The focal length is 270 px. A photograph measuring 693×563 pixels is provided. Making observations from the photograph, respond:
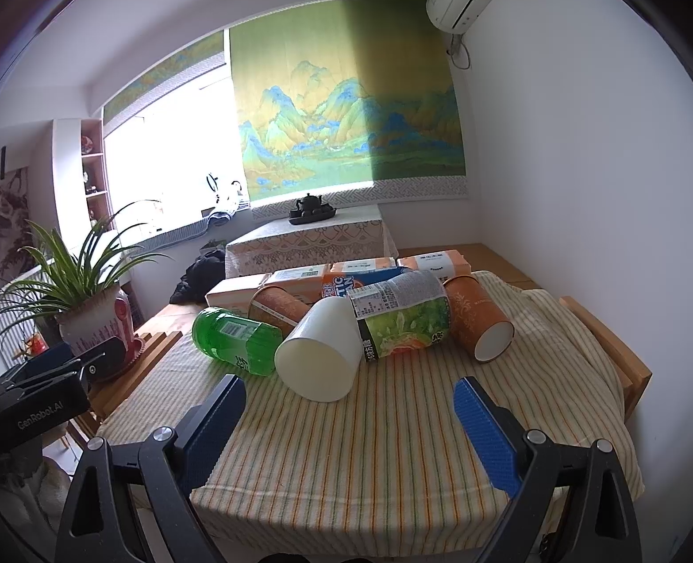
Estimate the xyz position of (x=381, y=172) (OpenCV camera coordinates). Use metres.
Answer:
(0.224, -0.703, 1.653)

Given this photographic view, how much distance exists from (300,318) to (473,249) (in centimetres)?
162.7

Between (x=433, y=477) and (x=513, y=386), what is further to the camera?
(x=513, y=386)

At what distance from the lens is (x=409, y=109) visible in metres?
1.472

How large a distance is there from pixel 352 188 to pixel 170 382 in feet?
5.315

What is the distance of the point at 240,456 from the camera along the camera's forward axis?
0.607ft

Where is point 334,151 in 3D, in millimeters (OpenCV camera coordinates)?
(-79, -844, 1620)

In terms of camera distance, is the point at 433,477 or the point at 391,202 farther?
the point at 391,202

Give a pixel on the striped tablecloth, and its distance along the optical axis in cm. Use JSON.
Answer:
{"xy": [392, 441], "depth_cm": 18.9}

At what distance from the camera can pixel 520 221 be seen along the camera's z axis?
1.162 metres

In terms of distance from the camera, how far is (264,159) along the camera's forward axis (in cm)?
166.6

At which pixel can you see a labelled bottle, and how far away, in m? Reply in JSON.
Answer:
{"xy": [403, 320], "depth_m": 0.258}

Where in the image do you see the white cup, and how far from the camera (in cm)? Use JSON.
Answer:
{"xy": [320, 351], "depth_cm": 22.0}

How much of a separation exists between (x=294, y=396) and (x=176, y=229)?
7.115 ft

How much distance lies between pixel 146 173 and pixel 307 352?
315.8cm

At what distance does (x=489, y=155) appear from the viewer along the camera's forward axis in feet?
4.412

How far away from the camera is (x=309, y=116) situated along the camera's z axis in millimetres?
1537

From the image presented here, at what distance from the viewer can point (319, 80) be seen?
1432 mm

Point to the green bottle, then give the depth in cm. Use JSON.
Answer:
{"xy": [235, 335], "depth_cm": 27.6}

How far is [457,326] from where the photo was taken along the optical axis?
0.268 metres

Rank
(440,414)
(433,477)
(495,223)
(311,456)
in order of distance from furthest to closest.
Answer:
(495,223), (440,414), (311,456), (433,477)
